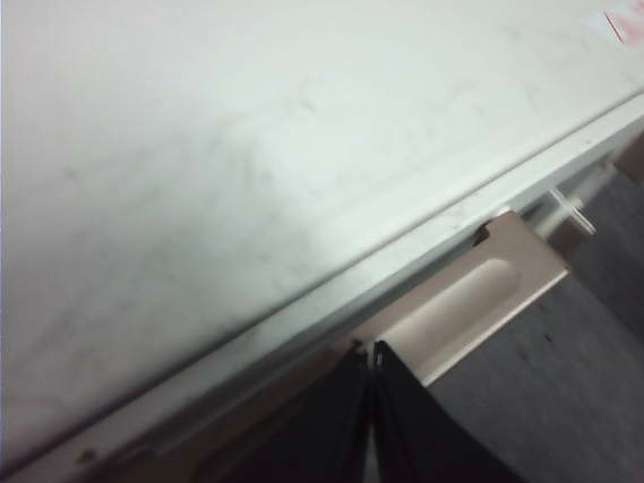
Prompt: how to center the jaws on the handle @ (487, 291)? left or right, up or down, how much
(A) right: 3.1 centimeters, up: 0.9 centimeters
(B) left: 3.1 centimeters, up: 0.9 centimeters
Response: (A) right: 3.1 centimeters, up: 0.9 centimeters

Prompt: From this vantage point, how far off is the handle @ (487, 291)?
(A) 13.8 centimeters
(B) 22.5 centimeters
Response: (A) 13.8 centimeters

